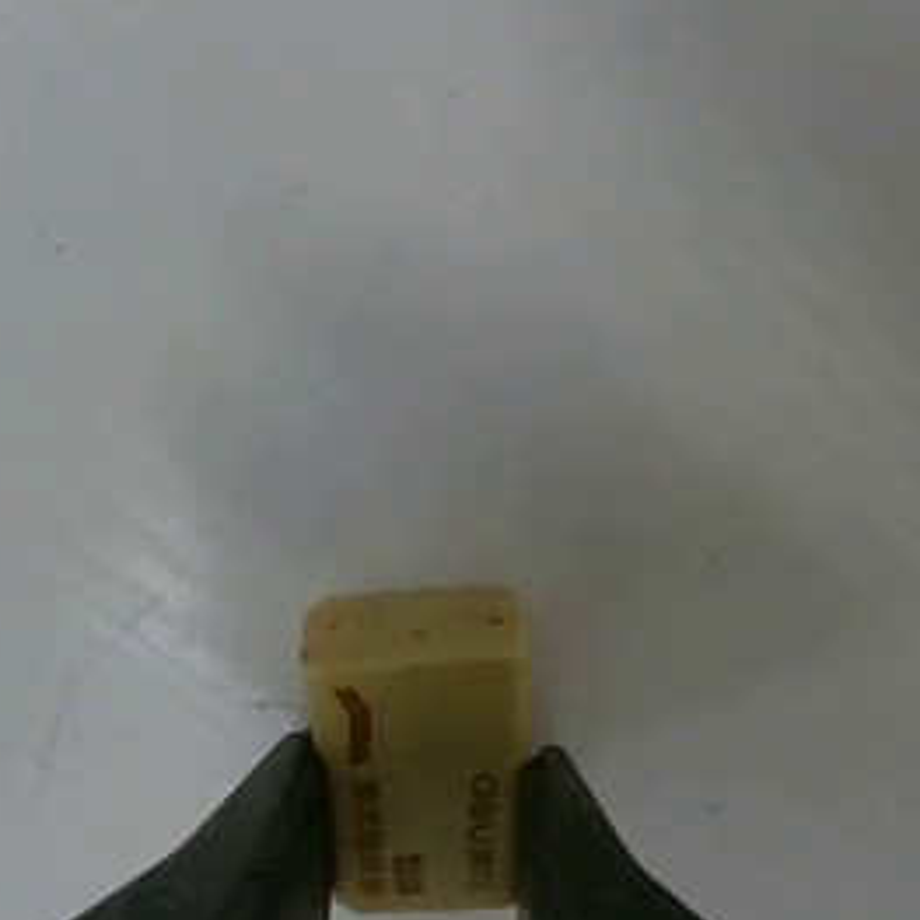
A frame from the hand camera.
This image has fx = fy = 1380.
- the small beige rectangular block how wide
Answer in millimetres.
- Best guess: 22 mm.
